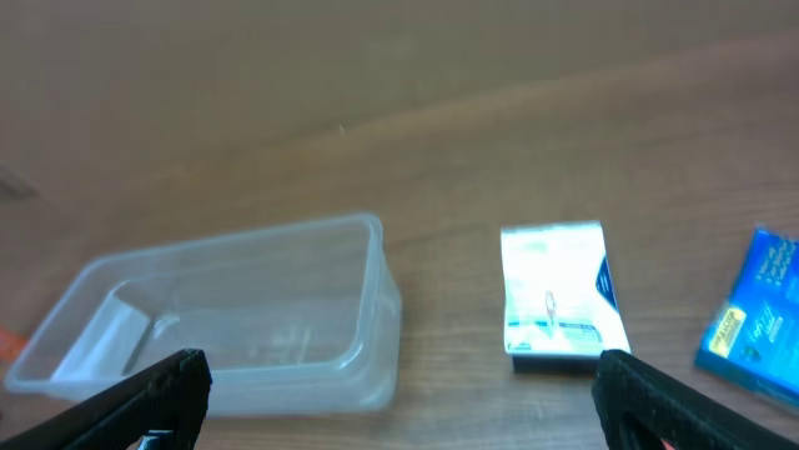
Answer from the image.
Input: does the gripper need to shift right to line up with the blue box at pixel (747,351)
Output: Yes
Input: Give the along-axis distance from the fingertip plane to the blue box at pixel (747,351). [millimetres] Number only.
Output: 121
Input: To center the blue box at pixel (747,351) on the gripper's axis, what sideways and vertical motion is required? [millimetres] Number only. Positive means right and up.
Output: [214, -103]
